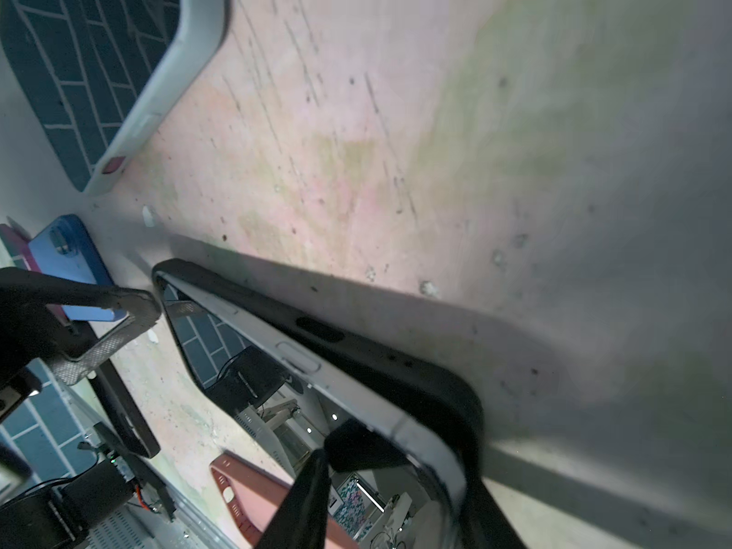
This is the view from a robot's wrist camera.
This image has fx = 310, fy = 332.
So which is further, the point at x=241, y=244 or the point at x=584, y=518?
The point at x=241, y=244.
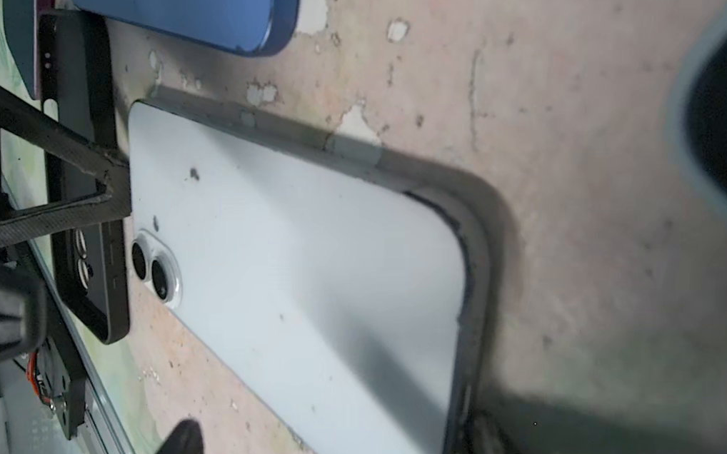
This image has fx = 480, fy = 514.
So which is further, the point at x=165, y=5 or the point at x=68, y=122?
The point at x=68, y=122.
